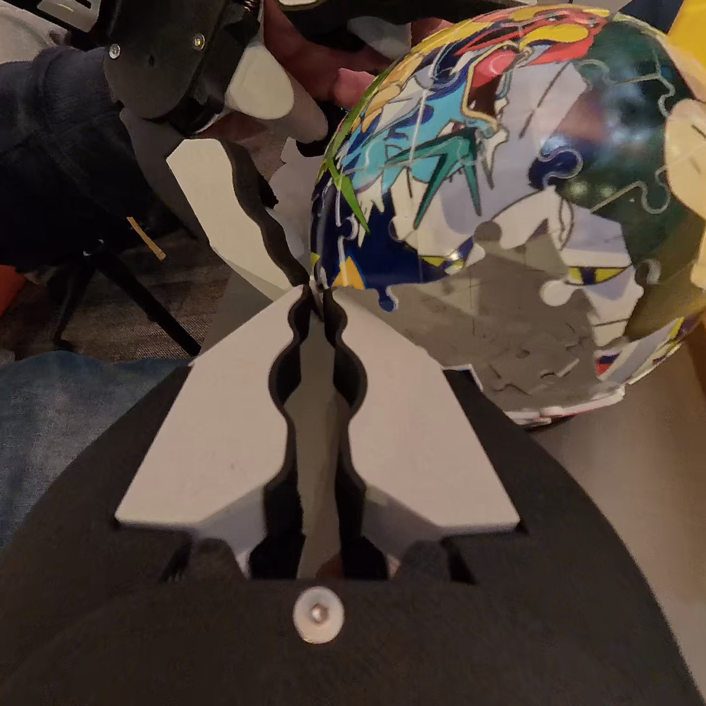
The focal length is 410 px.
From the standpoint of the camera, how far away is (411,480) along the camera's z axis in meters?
0.073

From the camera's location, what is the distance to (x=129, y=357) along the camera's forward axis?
4.247 feet

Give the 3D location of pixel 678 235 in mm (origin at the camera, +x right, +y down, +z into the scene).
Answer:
(69, -26, 94)

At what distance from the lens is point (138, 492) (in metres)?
0.066

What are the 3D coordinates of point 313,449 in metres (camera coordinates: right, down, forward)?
(-0.020, 0.046, 0.200)

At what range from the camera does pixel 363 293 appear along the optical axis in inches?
4.50

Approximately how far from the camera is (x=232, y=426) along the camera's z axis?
0.079m

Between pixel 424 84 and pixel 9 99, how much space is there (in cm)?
27.2

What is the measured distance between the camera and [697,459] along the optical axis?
0.526 ft

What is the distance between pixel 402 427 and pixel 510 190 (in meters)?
0.056

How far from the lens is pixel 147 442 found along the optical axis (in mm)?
74

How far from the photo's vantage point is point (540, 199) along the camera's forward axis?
90 mm

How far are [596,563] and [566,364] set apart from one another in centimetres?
5.7

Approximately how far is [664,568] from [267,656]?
0.492 ft

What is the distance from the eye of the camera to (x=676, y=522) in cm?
15.2

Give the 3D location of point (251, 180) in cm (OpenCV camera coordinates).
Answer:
(-4.2, -7.1, 16.2)

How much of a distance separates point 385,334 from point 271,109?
0.393 feet
